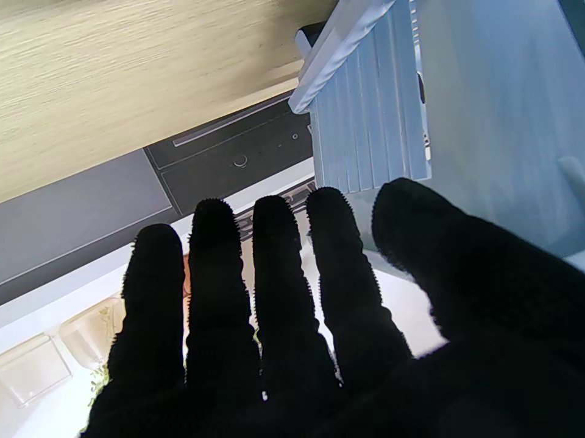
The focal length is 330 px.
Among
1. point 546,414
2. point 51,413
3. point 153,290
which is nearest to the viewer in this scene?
point 546,414

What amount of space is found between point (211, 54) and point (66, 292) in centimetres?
38.6

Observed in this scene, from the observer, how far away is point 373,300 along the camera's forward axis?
102mm

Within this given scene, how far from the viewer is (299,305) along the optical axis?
0.104 meters

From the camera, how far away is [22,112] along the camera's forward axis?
230 millimetres

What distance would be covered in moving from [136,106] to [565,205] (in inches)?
12.81

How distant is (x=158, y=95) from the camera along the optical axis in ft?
1.008

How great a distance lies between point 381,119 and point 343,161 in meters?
0.069

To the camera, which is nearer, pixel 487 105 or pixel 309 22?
pixel 487 105

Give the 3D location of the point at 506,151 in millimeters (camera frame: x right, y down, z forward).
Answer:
(84, -27, 133)

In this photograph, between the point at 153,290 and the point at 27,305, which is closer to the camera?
the point at 153,290

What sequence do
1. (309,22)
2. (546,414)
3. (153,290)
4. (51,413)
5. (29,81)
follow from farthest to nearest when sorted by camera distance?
(51,413) → (309,22) → (29,81) → (153,290) → (546,414)

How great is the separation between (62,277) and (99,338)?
0.101 m

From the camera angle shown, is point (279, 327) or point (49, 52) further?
point (49, 52)

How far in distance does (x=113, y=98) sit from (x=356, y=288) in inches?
10.70

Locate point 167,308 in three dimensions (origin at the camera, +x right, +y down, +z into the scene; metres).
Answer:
(-0.035, 0.025, 0.093)

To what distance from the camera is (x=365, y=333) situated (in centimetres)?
9.5

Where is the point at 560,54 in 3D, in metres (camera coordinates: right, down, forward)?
(0.098, -0.060, 0.124)

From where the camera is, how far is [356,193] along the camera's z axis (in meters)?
0.260

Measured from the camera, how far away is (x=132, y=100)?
0.957 ft

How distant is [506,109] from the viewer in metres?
0.133

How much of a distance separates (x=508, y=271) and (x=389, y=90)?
0.158 m

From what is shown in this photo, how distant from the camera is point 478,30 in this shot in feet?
0.447
